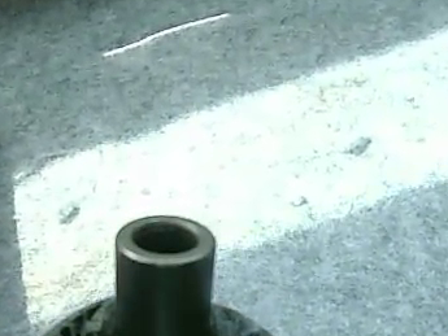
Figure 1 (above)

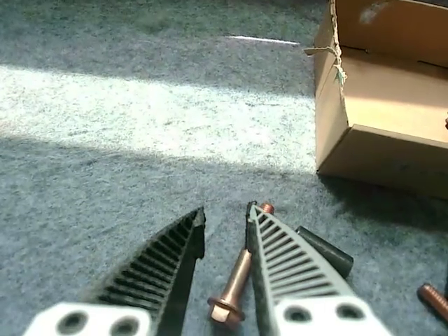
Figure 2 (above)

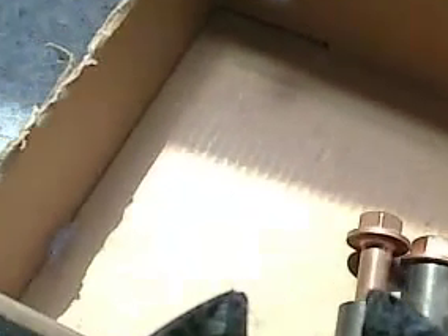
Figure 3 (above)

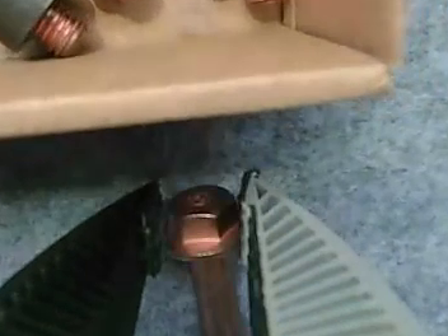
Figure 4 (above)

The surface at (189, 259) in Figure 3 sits 0.24 m from the camera.
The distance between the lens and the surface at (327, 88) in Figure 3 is 0.27 m.
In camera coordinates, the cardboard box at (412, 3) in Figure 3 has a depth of 0.24 m.
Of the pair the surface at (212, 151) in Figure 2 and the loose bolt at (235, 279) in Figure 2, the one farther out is the surface at (212, 151) in Figure 2.
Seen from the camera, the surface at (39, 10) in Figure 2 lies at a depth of 0.28 m.
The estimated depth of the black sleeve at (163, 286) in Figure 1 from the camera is 0.10 m.
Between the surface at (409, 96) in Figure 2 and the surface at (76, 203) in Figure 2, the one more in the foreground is the surface at (76, 203) in Figure 2.
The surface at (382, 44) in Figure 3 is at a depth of 0.26 m.
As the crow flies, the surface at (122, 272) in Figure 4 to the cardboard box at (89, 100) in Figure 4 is 0.04 m.
